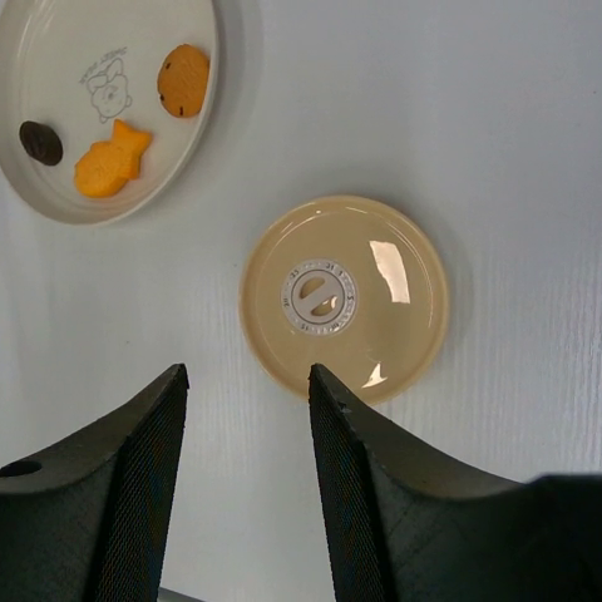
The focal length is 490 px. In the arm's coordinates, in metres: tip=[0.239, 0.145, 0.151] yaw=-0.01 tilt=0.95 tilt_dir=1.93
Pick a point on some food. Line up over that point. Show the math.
Food: at (183, 78)
Spot straight below the gripper: (353, 341)
Error right in the picture ≈ -0.107 m
Error up in the picture ≈ 0.158 m
Picture right, in the arm's axes = (cos(yaw), sin(yaw)) = (cos(-0.01), sin(-0.01)) = (1.000, -0.010)
Picture up, in the arm's axes = (-sin(yaw), cos(yaw)) = (0.010, 1.000)
Move = error right × picture right + error up × picture up = -0.107 × (1.000, -0.010) + 0.158 × (0.010, 1.000) = (-0.105, 0.159) m
New position = tip + move = (0.239, 0.145) + (-0.105, 0.159) = (0.134, 0.304) m
Length of the move = √((-0.105)² + 0.159²) = 0.191 m
Lined up to begin with (within 0.02 m)? 0.191 ≥ 0.02, so no
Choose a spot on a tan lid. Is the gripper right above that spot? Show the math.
Tan lid: at (345, 294)
Spot straight below the gripper: (353, 341)
Error right in the picture ≈ -0.004 m
Error up in the picture ≈ 0.025 m
Picture right, in the arm's axes = (cos(yaw), sin(yaw)) = (cos(-0.01), sin(-0.01)) = (1.000, -0.010)
Picture up, in the arm's axes = (-sin(yaw), cos(yaw)) = (0.010, 1.000)
Move = error right × picture right + error up × picture up = -0.004 × (1.000, -0.010) + 0.025 × (0.010, 1.000) = (-0.004, 0.025) m
New position = tip + move = (0.239, 0.145) + (-0.004, 0.025) = (0.235, 0.170) m
Length of the move = √((-0.004)² + 0.025²) = 0.025 m
Lined up (within 0.02 m)? 0.025 ≥ 0.02, so no
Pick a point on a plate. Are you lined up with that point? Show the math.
Plate: at (74, 63)
Spot straight below the gripper: (353, 341)
Error right in the picture ≈ -0.205 m
Error up in the picture ≈ 0.190 m
Picture right, in the arm's axes = (cos(yaw), sin(yaw)) = (cos(-0.01), sin(-0.01)) = (1.000, -0.010)
Picture up, in the arm's axes = (-sin(yaw), cos(yaw)) = (0.010, 1.000)
Move = error right × picture right + error up × picture up = -0.205 × (1.000, -0.010) + 0.190 × (0.010, 1.000) = (-0.203, 0.192) m
New position = tip + move = (0.239, 0.145) + (-0.203, 0.192) = (0.036, 0.337) m
Length of the move = √((-0.203)² + 0.192²) = 0.279 m
Lined up (within 0.02 m)? 0.279 ≥ 0.02, so no
